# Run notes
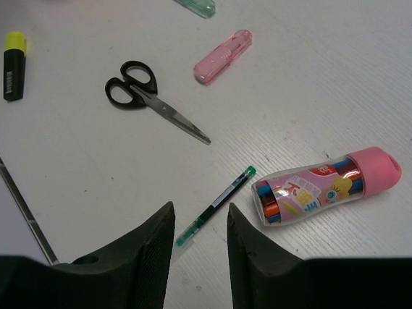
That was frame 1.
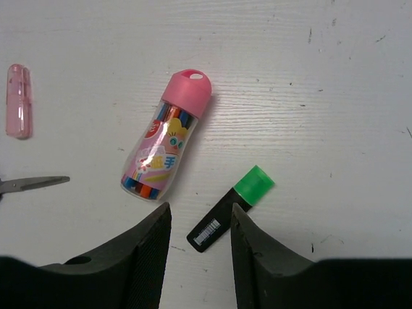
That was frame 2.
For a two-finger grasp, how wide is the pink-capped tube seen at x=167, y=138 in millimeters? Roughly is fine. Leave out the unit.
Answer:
38
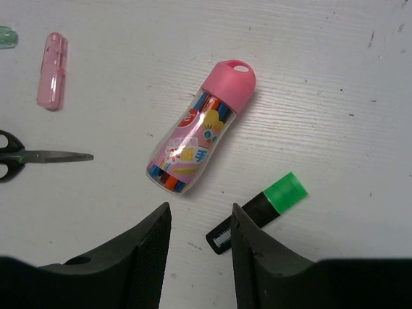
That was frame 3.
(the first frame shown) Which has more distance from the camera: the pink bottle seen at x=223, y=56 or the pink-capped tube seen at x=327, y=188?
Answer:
pink bottle
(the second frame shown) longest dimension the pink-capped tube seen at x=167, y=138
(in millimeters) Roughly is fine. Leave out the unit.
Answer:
134
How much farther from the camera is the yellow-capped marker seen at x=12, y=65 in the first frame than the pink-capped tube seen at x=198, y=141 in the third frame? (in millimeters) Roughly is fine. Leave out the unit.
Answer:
140
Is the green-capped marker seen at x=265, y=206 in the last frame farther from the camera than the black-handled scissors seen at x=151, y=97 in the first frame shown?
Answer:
no
